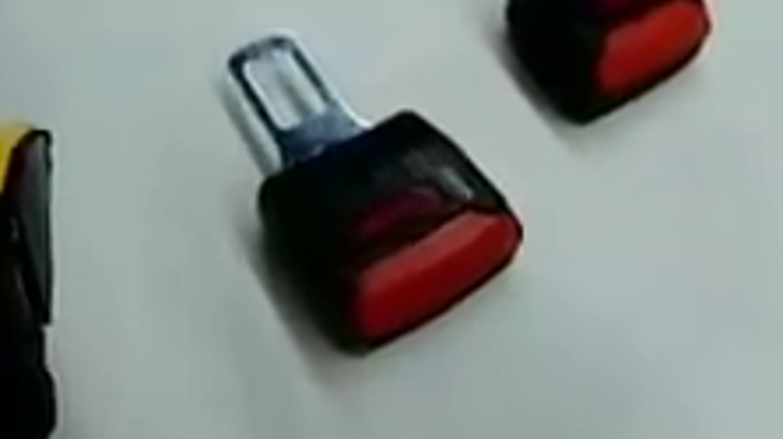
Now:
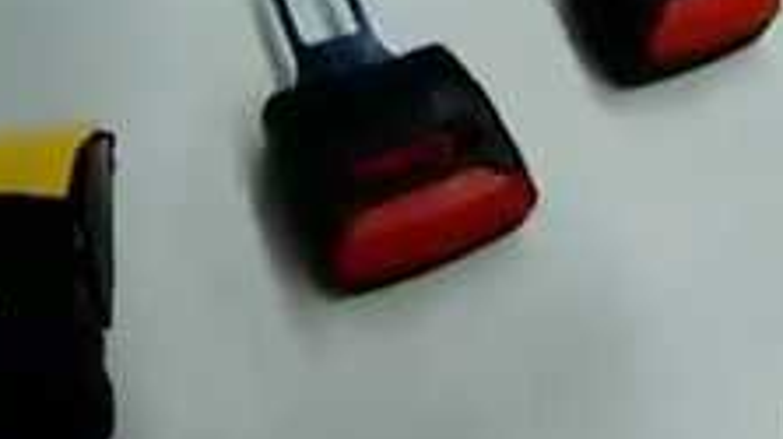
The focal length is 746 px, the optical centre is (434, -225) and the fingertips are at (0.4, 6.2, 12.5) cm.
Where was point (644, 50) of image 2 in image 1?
[592, 87]
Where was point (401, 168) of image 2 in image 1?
[394, 225]
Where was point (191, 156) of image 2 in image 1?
[194, 243]
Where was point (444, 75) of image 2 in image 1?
[417, 136]
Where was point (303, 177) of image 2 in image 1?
[304, 250]
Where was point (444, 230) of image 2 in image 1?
[444, 275]
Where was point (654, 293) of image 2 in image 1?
[648, 302]
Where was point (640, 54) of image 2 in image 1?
[590, 90]
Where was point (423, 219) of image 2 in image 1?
[423, 269]
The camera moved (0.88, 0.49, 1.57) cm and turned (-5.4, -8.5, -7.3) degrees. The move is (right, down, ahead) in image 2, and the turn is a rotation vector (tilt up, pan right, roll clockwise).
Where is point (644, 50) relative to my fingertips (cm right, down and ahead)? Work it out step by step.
Match in image 1: (592, 87)
Lens distortion: too large to triangulate
Depth ≈ 17.9 cm
Right of the camera ≈ 5.4 cm
Down from the camera ≈ 7.2 cm
Offset = (right, down, depth) − fingertips = (5.4, 7.2, 17.9) − (0.4, 6.2, 12.5) = (5.0, 1.0, 5.4) cm
Would closing now pinch that exact spot? no
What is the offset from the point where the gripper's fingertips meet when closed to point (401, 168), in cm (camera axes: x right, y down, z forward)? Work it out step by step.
Match in image 1: (394, 225)
Lens distortion: too large to triangulate
Depth ≈ 14.2 cm
Right of the camera ≈ -0.7 cm
Down from the camera ≈ 8.3 cm
Offset = (right, down, depth) − fingertips = (-0.7, 8.3, 14.2) − (0.4, 6.2, 12.5) = (-1.1, 2.1, 1.7) cm
Would closing now pinch that exact spot? no
